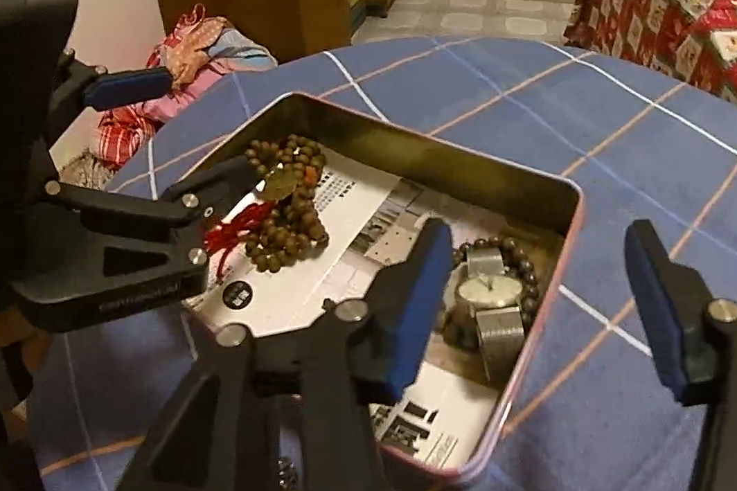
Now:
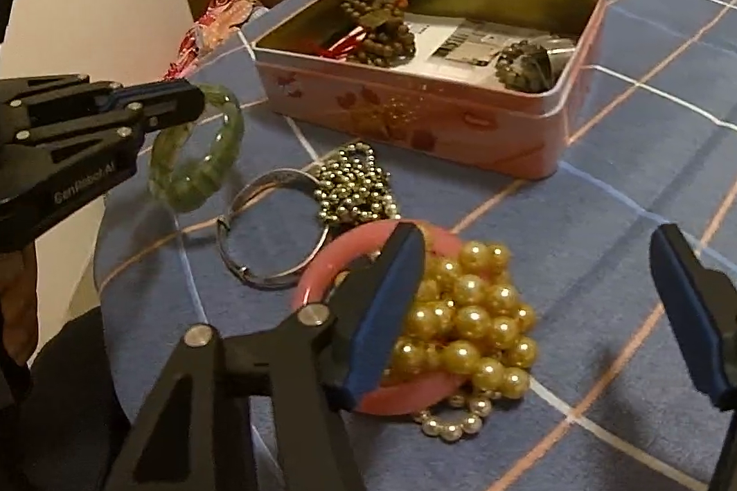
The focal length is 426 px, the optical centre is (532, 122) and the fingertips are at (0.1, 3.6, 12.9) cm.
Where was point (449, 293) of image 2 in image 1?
out of view
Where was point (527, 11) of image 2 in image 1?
[483, 175]
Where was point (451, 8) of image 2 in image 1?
[386, 154]
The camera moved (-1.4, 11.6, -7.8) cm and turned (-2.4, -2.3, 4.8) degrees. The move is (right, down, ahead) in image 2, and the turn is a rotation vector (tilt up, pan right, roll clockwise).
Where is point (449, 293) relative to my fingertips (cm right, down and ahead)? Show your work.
Match in image 1: out of view, so can't triangulate
Depth ≈ 12.3 cm
Right of the camera ≈ -2.6 cm
Down from the camera ≈ 5.3 cm
Offset = (right, down, depth) - fingertips = (-2.6, 5.3, 12.3) - (0.1, 3.6, 12.9) = (-2.7, 1.7, -0.6) cm
Is that point where the fingertips would close? maybe
